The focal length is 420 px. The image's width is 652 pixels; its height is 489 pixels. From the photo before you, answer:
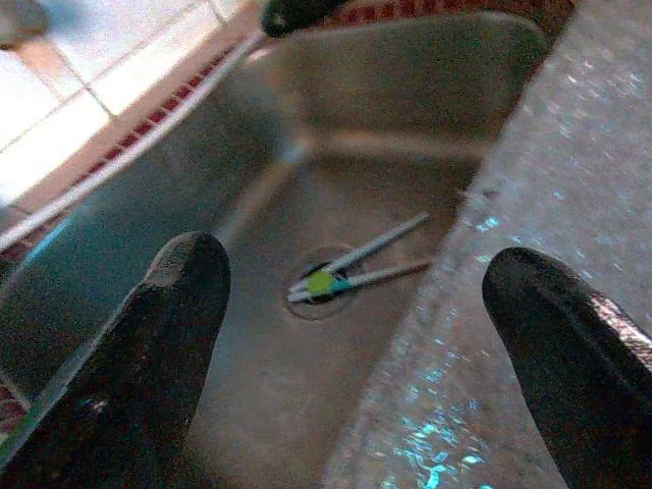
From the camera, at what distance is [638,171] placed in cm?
13.5

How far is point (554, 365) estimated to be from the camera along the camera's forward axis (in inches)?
2.93

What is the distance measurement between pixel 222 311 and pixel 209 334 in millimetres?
11

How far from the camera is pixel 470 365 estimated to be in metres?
0.114

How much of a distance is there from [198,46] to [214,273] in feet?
1.650

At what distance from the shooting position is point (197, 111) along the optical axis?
0.417 m

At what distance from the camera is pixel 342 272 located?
0.400 metres

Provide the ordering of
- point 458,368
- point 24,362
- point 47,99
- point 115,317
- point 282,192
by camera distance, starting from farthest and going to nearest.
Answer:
point 282,192 → point 47,99 → point 24,362 → point 458,368 → point 115,317

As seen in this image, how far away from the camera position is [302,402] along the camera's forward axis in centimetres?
32.3

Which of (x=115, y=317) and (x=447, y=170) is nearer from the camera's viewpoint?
(x=115, y=317)

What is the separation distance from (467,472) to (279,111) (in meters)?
0.449

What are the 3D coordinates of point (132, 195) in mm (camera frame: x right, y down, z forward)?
(-184, -45, 382)

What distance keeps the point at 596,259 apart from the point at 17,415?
28.7 centimetres

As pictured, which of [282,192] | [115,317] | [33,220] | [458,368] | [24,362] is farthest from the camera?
[282,192]

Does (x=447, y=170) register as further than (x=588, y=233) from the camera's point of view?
Yes

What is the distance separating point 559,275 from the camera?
80 millimetres

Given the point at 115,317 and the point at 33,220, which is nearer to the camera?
the point at 115,317

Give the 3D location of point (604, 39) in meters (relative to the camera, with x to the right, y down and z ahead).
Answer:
(0.122, -0.090, 0.181)

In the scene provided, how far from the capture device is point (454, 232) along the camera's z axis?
0.143m

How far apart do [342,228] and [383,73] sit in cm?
16.4

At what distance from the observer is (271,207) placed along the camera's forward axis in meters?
0.490

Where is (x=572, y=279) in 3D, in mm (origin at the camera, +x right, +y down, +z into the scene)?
(47, 7, 78)

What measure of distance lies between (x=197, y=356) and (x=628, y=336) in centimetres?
7.4
